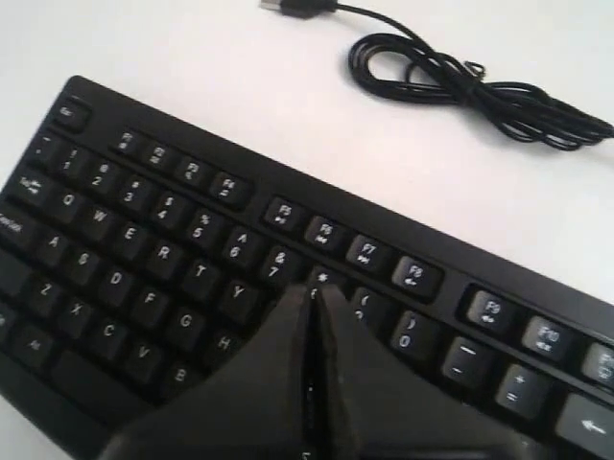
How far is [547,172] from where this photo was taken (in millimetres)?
198

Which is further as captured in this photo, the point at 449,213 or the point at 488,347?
the point at 449,213

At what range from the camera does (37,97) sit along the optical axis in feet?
0.874

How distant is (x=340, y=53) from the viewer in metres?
0.234

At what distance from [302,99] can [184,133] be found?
2.33 inches

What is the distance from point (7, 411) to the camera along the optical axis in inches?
8.61

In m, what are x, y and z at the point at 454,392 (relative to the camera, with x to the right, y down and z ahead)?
(0.051, 0.062, 0.163)

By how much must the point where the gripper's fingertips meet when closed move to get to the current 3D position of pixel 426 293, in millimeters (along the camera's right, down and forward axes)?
(42, -3, 54)

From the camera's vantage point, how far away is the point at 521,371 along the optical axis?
0.522 ft

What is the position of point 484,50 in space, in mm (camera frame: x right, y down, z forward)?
(82, -74, 219)

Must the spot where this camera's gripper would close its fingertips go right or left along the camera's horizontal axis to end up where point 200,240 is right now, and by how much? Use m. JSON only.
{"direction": "left", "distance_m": 0.047}

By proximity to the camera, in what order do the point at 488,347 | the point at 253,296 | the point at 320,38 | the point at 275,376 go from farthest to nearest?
the point at 320,38 > the point at 253,296 > the point at 488,347 > the point at 275,376

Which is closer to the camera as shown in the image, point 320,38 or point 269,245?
point 269,245

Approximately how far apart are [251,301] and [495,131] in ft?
0.417

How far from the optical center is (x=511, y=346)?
6.46 inches

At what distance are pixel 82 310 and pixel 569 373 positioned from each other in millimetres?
189

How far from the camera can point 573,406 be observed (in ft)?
0.502

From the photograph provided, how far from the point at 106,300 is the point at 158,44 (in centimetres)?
14.1

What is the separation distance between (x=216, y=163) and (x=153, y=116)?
42 millimetres

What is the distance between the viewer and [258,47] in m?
0.245

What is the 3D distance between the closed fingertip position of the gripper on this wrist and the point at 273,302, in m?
0.067

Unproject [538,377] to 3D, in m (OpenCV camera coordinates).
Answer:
(0.077, 0.055, 0.158)

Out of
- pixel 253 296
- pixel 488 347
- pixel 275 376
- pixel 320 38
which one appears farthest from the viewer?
pixel 320 38

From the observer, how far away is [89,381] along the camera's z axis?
0.196 metres

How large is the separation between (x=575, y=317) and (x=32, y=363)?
21.5 centimetres

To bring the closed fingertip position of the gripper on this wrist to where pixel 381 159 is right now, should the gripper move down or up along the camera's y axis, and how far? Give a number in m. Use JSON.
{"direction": "up", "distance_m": 0.057}

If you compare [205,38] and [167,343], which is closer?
[167,343]
